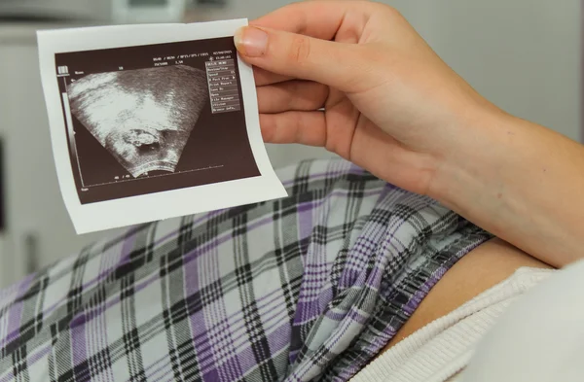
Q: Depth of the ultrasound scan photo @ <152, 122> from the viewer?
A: 42.9 cm
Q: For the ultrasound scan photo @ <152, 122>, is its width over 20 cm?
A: no
